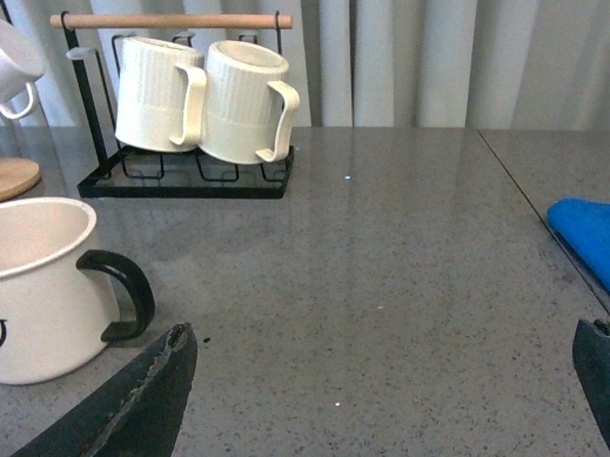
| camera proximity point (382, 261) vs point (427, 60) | Point (382, 261). |
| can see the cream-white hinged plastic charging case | No. |
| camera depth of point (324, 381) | 29.3 cm. |
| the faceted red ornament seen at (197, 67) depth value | Can't see any faceted red ornament. |
